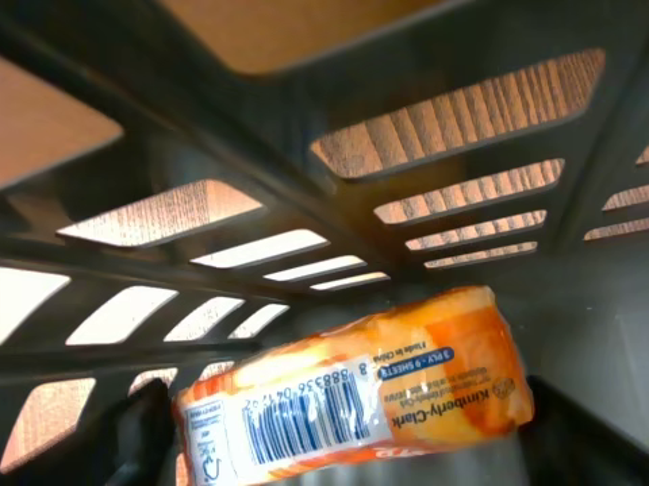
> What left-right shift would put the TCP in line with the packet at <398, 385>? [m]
0.010 metres to the right
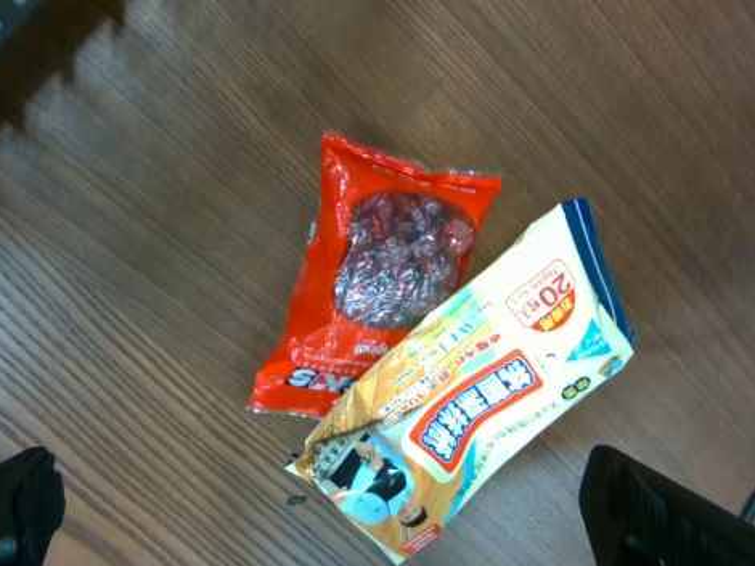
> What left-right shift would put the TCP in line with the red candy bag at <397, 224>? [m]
0.040 metres to the right
